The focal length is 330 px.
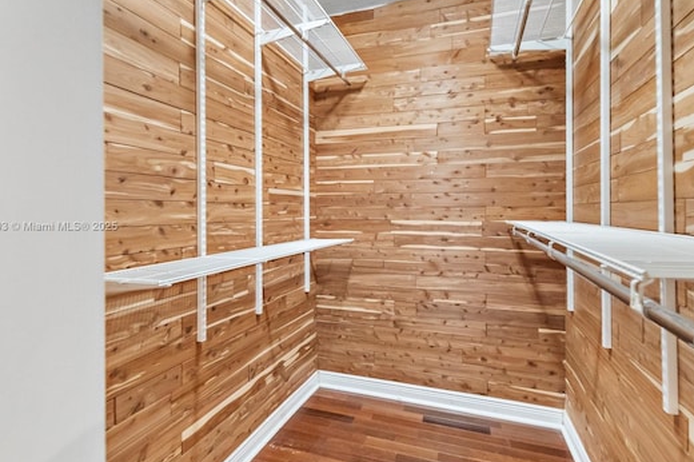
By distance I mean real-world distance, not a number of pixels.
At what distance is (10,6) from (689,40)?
4.38ft

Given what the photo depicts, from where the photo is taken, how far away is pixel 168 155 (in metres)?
1.29

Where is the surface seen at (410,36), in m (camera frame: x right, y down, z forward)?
(0.43, -1.28, 2.12)

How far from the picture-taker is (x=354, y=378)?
2.32 metres

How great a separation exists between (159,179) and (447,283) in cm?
165

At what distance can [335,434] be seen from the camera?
189cm

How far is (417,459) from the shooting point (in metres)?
1.66

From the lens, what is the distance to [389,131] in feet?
7.20

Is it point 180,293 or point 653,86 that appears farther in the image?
point 180,293

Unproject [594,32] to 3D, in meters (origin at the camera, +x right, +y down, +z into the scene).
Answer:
(1.12, -0.89, 1.38)

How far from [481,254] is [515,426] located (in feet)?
3.36

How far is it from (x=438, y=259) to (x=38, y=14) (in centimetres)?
200

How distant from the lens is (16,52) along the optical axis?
354mm

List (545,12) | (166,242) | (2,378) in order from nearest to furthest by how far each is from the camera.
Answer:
(2,378) < (166,242) < (545,12)

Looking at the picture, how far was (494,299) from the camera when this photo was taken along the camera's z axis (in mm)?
1976

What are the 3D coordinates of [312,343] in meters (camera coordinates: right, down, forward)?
(-0.23, 0.80, 2.39)

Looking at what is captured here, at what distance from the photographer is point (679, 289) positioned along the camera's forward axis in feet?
2.72

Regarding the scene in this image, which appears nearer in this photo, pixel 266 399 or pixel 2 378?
pixel 2 378

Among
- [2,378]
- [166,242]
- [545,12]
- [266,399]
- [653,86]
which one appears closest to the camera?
[2,378]

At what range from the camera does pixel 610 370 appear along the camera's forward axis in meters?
1.25

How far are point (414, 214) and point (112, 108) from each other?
63.3 inches

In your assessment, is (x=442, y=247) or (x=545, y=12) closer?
(x=545, y=12)

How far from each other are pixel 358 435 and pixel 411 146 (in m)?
1.76
